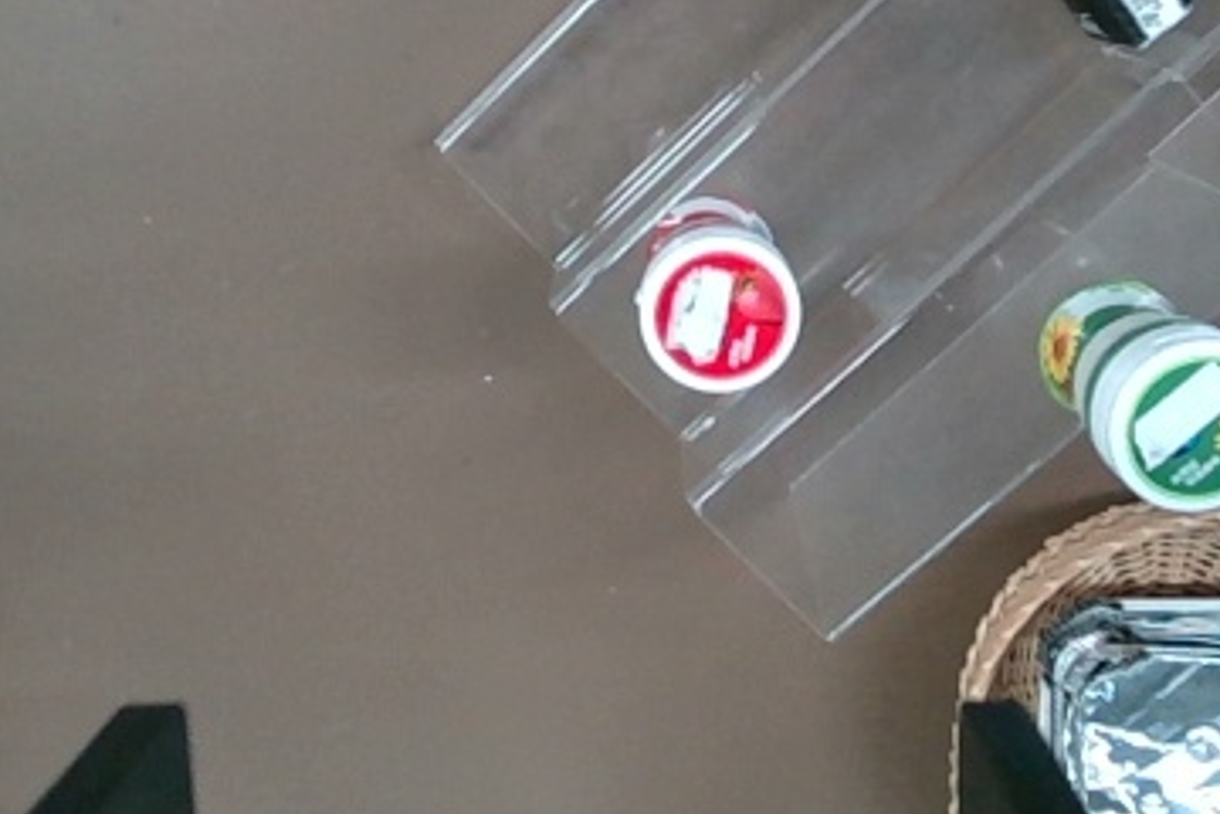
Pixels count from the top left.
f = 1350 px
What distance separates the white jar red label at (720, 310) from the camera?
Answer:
Approx. 408 mm.
